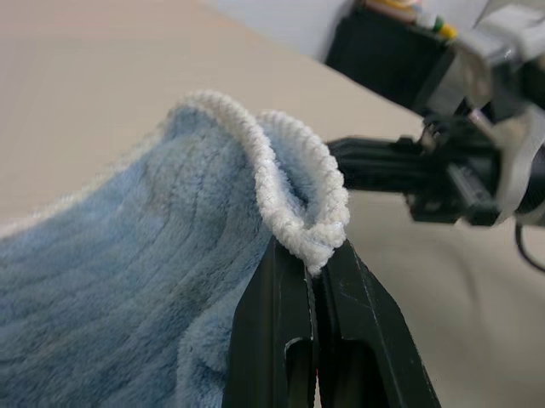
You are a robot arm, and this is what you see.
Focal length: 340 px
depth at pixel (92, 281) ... 0.122 m
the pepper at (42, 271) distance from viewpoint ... Not in view
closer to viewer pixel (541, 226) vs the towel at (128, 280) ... The towel at (128, 280)
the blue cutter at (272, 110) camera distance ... Blue cutter not visible
